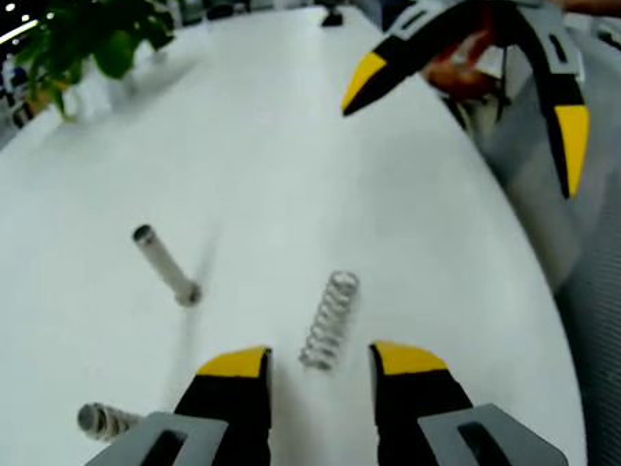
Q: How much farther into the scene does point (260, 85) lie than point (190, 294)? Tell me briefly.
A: About 0.220 meters further away.
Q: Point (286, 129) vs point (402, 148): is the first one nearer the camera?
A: nope
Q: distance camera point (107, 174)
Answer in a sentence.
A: I'd estimate 0.263 meters.
